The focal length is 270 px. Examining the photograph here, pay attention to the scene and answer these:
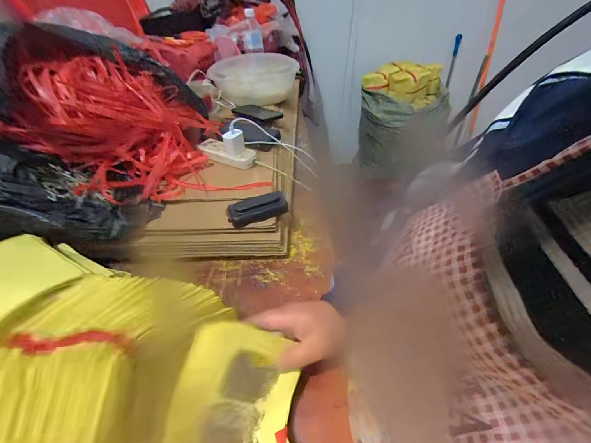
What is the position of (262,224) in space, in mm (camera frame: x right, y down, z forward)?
(-59, 6, 473)

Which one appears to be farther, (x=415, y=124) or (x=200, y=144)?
(x=415, y=124)

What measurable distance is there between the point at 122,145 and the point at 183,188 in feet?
0.432

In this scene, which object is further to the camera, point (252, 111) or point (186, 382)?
point (252, 111)

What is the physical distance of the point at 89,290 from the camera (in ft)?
1.079

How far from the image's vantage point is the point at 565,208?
14.0 centimetres

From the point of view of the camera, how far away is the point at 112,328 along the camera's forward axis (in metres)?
0.292

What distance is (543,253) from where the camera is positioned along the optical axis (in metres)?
0.141

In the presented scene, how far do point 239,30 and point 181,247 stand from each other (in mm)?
1036

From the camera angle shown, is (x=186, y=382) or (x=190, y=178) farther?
(x=190, y=178)

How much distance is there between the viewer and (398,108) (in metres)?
1.350

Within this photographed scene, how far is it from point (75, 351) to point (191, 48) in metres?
0.986

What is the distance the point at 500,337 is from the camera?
11.5cm

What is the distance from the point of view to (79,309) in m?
0.314

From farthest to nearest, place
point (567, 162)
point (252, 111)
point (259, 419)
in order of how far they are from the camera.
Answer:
point (252, 111), point (259, 419), point (567, 162)

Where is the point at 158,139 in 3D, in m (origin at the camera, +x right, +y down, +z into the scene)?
(-0.275, -0.165, 0.538)

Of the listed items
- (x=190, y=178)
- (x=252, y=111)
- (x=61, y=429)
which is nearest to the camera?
(x=61, y=429)

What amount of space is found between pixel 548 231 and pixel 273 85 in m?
0.870

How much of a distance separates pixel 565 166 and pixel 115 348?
0.385 metres

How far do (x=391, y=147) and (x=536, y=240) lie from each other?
1265 mm

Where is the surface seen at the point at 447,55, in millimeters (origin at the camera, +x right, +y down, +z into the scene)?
(887, -964, 1564)

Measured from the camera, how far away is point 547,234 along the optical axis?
0.142 meters

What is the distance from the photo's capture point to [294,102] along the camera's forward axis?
1.024 meters
